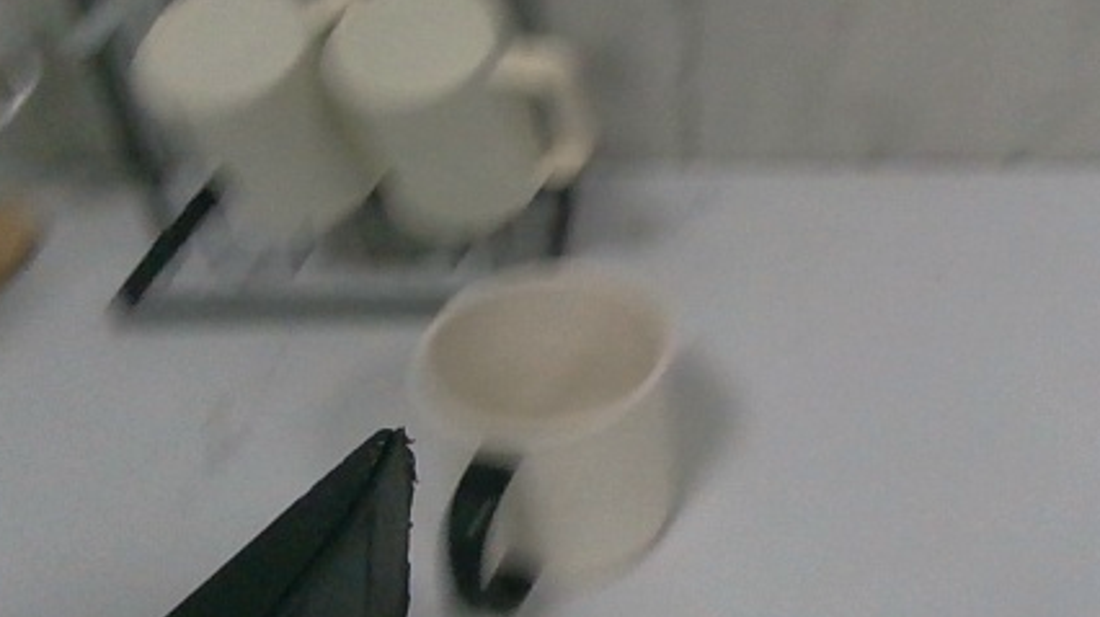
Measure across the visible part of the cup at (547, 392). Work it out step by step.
Real size ≈ 12.5 cm
Edges: (522, 268), (587, 582)
Apparent size = √((587 - 522)² + (582 - 268)²) = 321 px
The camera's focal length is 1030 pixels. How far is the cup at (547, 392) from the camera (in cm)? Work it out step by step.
Depth = focal length × real size / apparent size = 1030 × 12.5 / 321 = 40.1 cm
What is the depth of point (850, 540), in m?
0.407
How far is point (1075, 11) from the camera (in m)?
0.568
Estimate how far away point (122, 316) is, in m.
0.531
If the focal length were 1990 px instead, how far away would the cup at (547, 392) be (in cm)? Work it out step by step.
Depth = focal length × real size / apparent size = 1990 × 12.5 / 321 = 77.5 cm
